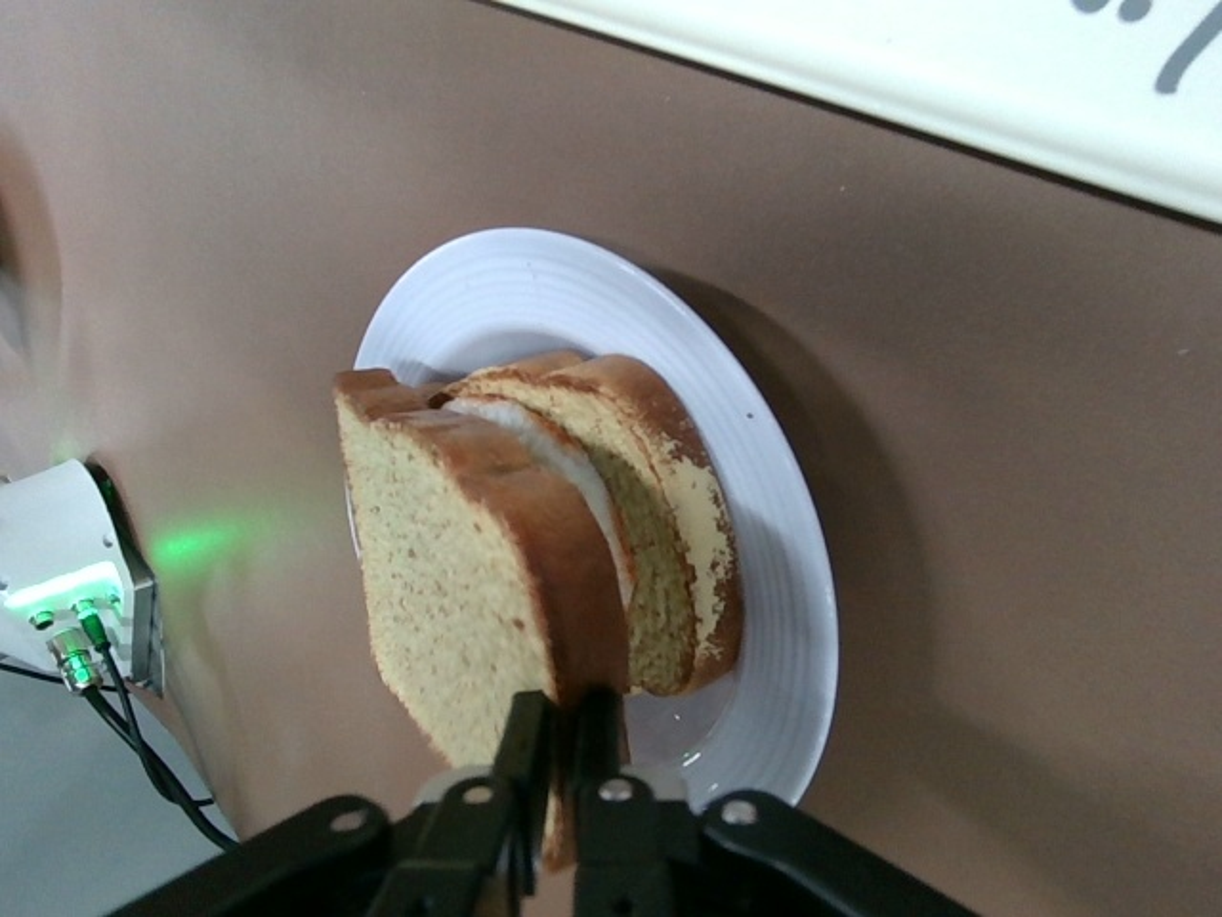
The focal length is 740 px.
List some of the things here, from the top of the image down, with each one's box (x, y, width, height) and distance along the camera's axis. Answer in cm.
- white plate: [355, 229, 483, 577]; 23.9 cm
- white electronic device: [0, 460, 162, 232]; 61.2 cm

